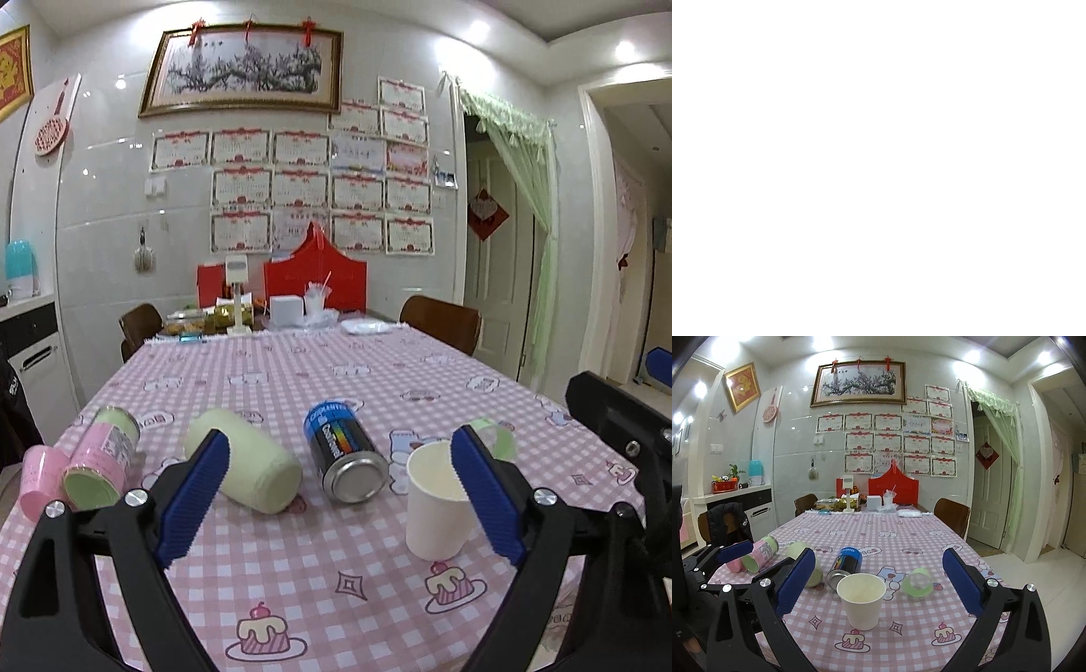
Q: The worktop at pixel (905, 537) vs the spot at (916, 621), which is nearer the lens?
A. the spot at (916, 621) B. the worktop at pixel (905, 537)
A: A.
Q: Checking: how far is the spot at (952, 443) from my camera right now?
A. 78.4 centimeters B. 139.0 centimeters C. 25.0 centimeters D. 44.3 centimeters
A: B.
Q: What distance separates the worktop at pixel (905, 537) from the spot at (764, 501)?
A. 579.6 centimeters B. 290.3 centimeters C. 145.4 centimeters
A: C.
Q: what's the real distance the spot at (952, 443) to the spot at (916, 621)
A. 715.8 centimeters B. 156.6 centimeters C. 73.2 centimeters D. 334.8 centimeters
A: B.
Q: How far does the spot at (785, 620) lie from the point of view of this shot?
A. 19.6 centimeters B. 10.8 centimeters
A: A.
